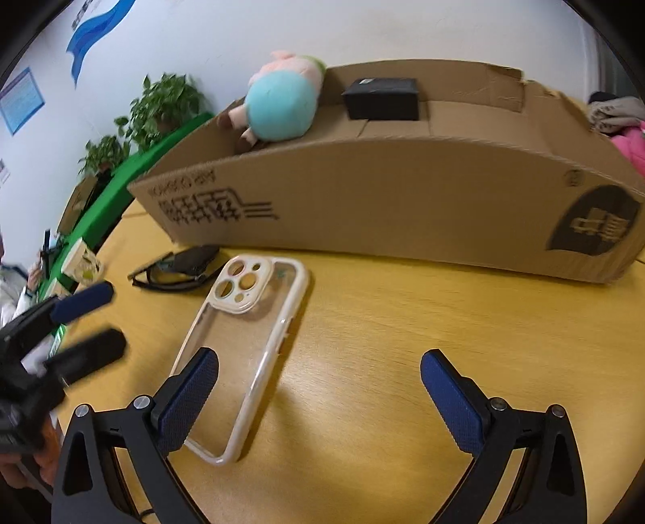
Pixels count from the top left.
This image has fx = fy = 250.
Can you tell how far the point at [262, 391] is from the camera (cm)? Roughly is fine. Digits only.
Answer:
13
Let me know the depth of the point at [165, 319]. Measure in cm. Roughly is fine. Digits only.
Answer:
19
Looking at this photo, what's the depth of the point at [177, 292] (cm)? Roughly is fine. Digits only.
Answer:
21
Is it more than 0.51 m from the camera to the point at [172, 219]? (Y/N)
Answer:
N.
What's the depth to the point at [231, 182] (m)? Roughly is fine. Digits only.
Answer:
0.14
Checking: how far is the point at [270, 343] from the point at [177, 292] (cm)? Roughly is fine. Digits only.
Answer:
13
